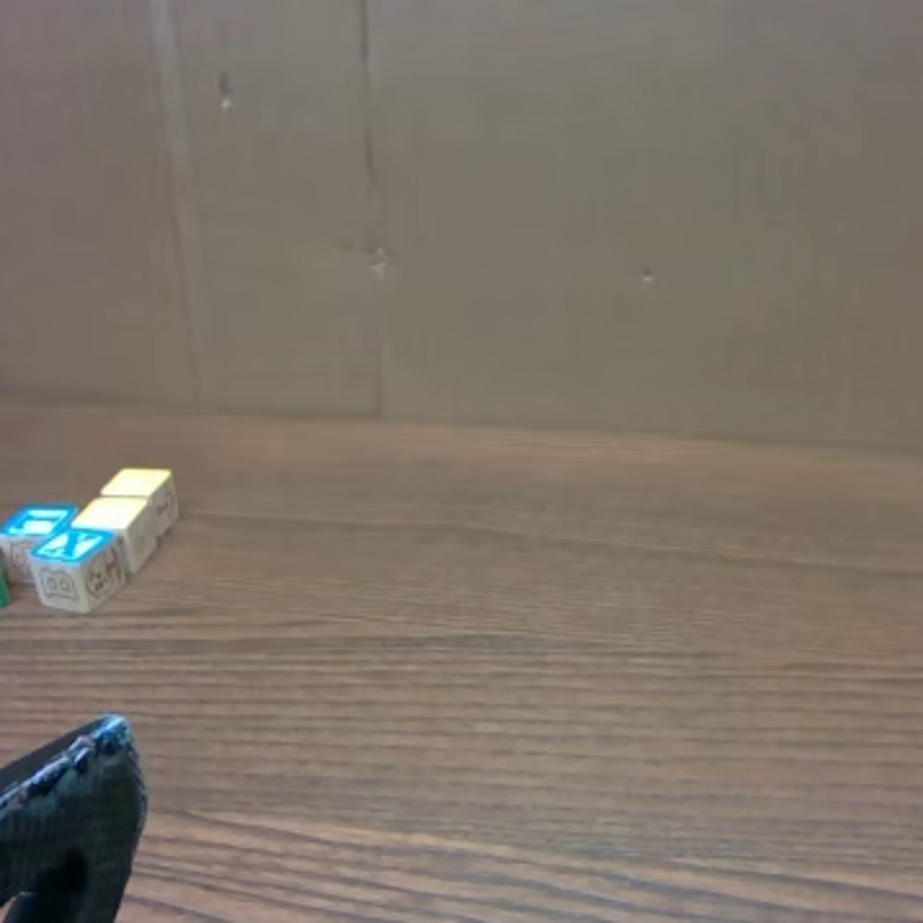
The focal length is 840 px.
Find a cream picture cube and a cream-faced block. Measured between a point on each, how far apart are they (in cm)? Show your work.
Cream picture cube: pixel (78, 571), depth ≈ 40.5 cm
Cream-faced block: pixel (119, 514), depth ≈ 44.2 cm
Offset across the image ≈ 2.5 cm
Depth offset = 44.2 - 40.5 = 3.7 cm
Straight-line distance = √(offset across the image² + depth offset²) = √(2.5² + 3.7²) = 4.5 cm
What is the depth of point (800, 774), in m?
0.335
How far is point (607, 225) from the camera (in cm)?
56.5
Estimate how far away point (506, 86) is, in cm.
53.3
